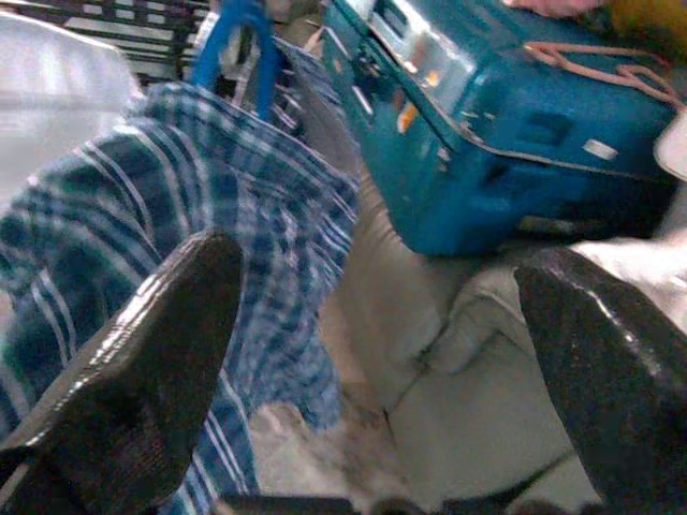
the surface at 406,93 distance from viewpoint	58 cm.
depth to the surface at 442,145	51 cm.
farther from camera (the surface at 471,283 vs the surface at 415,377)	The surface at 415,377.
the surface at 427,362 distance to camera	66 cm.
